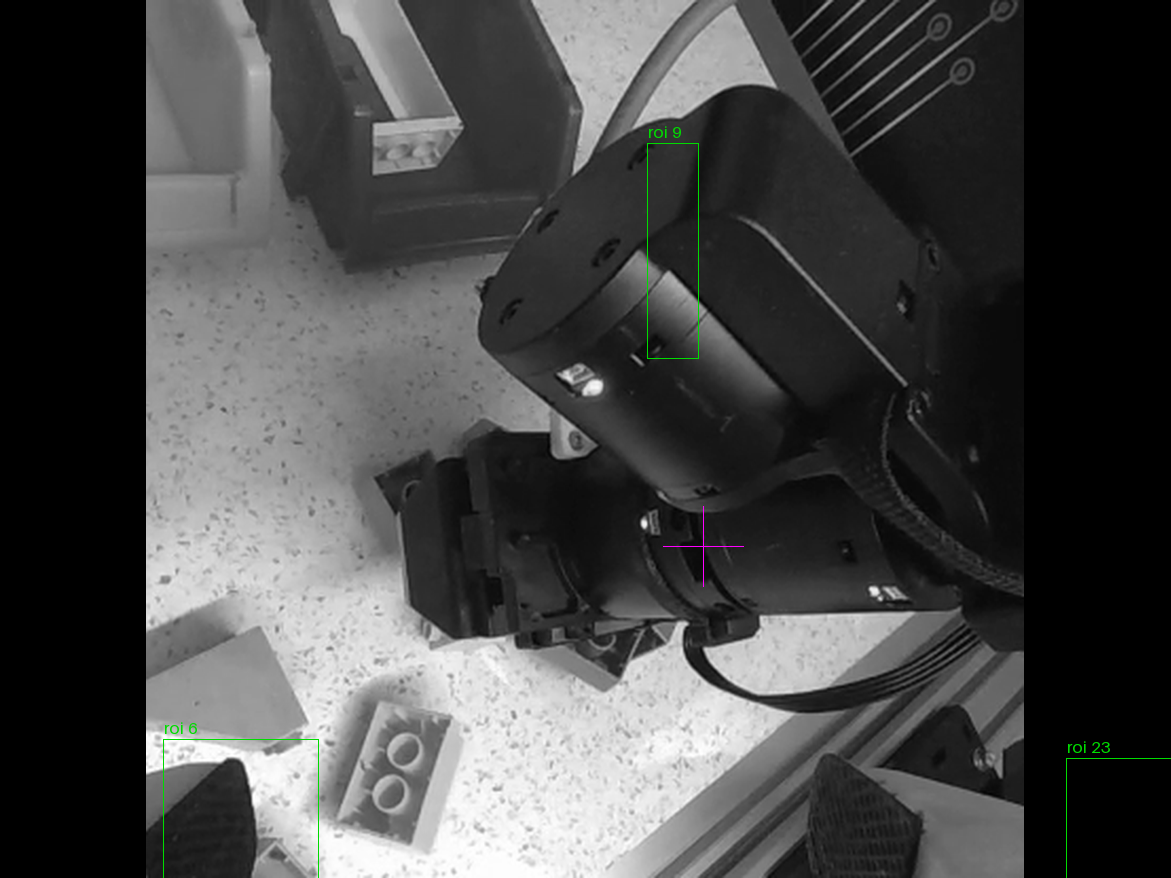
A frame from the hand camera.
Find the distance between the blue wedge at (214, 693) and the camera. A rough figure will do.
about 27 cm
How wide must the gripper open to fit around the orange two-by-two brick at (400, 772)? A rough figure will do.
about 4 cm
